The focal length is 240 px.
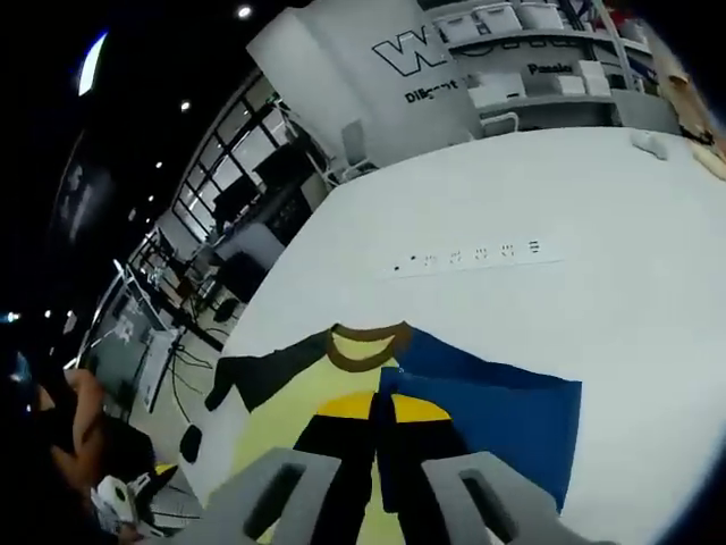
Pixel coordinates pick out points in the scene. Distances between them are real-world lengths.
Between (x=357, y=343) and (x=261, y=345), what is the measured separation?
0.255 metres

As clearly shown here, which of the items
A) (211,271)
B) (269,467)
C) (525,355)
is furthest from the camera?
(211,271)

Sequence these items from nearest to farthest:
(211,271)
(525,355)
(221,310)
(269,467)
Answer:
(269,467) < (525,355) < (221,310) < (211,271)

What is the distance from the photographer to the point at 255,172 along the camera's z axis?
3009 millimetres

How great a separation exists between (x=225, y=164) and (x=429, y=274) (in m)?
4.612

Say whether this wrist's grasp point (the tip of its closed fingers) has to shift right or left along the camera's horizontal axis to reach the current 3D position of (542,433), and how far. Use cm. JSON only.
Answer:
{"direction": "right", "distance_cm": 12.5}

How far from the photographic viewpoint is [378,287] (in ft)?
1.301

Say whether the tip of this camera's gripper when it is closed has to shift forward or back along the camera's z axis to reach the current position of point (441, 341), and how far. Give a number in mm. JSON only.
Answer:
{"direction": "forward", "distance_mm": 145}

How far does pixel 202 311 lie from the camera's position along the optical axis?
3332mm

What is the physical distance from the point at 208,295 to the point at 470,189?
419.7cm

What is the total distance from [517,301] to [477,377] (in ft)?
0.349

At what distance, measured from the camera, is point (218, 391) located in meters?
0.396

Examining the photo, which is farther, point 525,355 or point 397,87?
point 397,87

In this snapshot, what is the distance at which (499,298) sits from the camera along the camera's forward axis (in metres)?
0.270

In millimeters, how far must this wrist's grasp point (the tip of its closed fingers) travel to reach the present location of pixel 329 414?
53

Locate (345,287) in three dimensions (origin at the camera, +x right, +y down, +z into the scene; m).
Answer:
(-0.057, 0.007, 0.443)

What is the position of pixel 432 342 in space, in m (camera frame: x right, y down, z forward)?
(0.068, 0.069, 0.275)

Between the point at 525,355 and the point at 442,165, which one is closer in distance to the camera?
the point at 525,355

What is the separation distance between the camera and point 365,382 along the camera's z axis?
11.09 inches

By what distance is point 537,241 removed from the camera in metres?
0.291

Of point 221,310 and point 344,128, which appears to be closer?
point 344,128

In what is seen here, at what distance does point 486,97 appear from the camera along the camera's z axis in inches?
46.68

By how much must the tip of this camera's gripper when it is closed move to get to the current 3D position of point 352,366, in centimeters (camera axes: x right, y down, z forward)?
(-4.4, 5.5, 18.0)

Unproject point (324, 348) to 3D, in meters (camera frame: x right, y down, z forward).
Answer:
(-0.080, 0.099, 0.356)

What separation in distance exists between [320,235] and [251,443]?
0.570m

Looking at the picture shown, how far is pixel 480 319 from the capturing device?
0.869 feet

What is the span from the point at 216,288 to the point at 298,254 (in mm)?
3736
